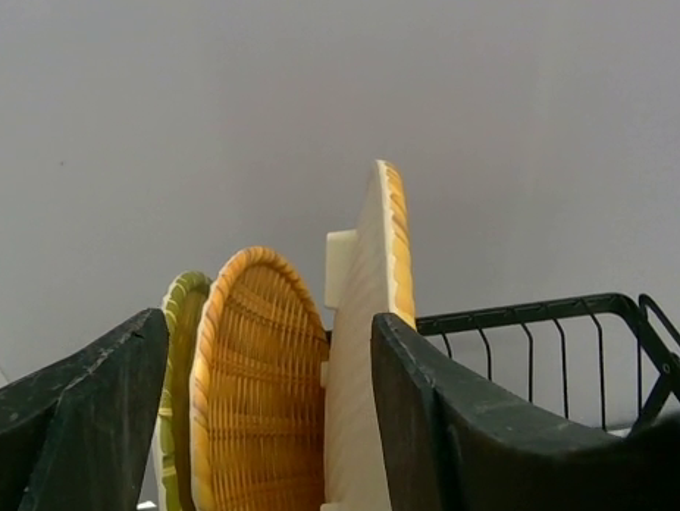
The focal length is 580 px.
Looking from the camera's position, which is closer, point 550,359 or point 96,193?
point 96,193

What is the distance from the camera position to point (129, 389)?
0.115m

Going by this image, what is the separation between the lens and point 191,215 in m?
0.346

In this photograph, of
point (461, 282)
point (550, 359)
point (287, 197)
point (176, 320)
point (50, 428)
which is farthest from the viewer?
point (550, 359)

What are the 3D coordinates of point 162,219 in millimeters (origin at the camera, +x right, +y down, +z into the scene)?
(-108, -22, 343)

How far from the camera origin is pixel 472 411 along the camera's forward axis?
0.083m

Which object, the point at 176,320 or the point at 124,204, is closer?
the point at 176,320

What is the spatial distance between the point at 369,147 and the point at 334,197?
1.54 inches

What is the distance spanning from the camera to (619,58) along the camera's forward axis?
0.329 metres

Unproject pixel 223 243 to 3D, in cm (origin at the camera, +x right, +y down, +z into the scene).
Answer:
(-7.4, -0.8, 36.3)

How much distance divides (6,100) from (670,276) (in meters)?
0.463

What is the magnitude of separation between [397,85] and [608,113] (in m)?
0.131

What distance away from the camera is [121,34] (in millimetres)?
272

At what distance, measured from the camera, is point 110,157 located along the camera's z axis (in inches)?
12.26

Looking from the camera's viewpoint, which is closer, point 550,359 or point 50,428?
point 50,428

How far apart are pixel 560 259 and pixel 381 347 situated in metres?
0.330

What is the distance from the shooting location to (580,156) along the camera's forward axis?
0.369 m

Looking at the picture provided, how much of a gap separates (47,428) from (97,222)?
283 mm

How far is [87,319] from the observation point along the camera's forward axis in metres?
0.382

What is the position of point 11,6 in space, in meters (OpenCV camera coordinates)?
(-0.153, -0.116, 0.254)

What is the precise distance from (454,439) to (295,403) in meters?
0.238

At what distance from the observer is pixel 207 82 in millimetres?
296

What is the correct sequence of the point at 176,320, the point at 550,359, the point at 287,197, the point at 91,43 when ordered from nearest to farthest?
1. the point at 176,320
2. the point at 91,43
3. the point at 287,197
4. the point at 550,359
